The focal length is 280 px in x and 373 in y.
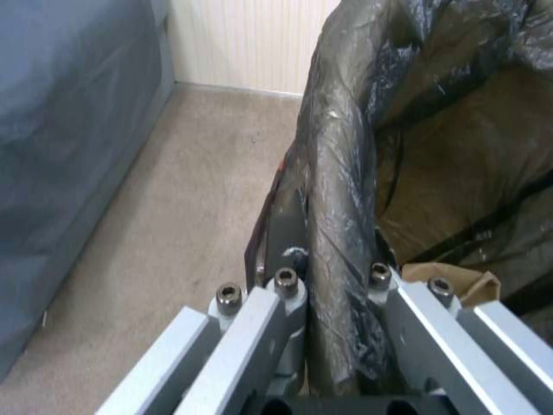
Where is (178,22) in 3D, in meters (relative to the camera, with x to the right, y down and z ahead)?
(-0.301, -0.439, 0.873)

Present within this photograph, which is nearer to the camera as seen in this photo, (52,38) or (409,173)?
(409,173)

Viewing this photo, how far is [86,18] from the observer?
1.759 feet

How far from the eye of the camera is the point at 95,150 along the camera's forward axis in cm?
54.6

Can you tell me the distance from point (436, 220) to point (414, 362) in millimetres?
185

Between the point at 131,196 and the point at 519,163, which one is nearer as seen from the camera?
the point at 519,163

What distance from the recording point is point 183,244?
632 millimetres

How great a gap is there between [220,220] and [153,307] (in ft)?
0.663

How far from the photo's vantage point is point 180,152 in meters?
0.804

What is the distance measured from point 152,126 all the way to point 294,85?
45.8cm

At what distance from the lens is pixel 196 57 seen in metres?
0.929

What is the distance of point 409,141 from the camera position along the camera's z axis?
21.0cm

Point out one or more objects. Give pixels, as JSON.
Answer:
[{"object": "bag", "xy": [455, 283]}]

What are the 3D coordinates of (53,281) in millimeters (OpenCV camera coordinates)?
(-400, 93, 507)

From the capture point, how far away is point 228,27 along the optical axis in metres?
0.866

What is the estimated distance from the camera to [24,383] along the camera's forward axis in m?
0.474

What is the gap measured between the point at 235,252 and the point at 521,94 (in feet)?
1.694

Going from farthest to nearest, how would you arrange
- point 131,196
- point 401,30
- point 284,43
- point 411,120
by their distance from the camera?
1. point 284,43
2. point 131,196
3. point 411,120
4. point 401,30
